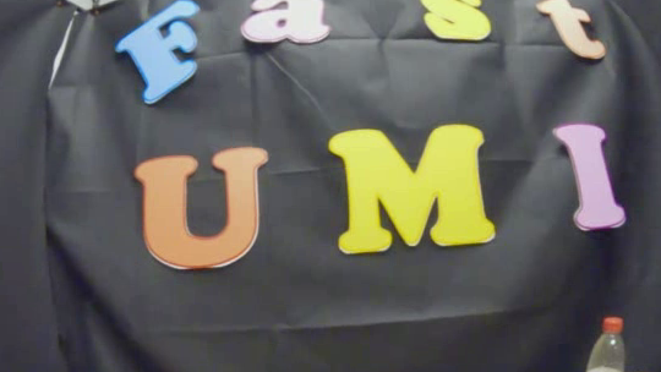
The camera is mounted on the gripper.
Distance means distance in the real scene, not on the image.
Measure how far the point at (x=179, y=269) and the point at (x=48, y=26) are from each other. Round it.
93 cm
need distance the point at (x=158, y=140) to the point at (x=475, y=160)
Round it.
77 cm
Checking: how far is the point at (x=475, y=160) from my camera right now? Round it.
89 cm
